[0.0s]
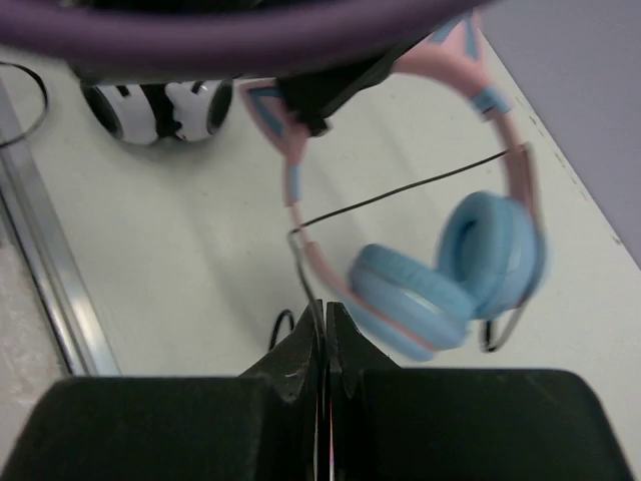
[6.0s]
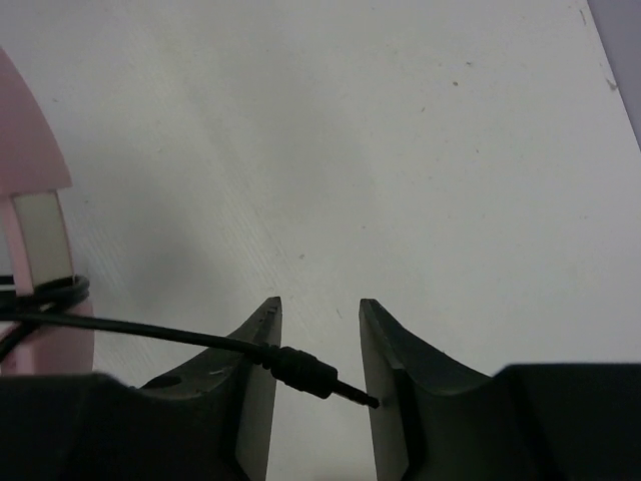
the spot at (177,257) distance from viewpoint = 32 cm
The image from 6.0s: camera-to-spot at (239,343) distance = 10 cm
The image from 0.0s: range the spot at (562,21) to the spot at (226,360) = 65 cm
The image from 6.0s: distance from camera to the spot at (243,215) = 33 cm
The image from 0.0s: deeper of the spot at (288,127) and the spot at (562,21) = the spot at (562,21)
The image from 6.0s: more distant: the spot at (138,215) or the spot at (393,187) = the spot at (393,187)
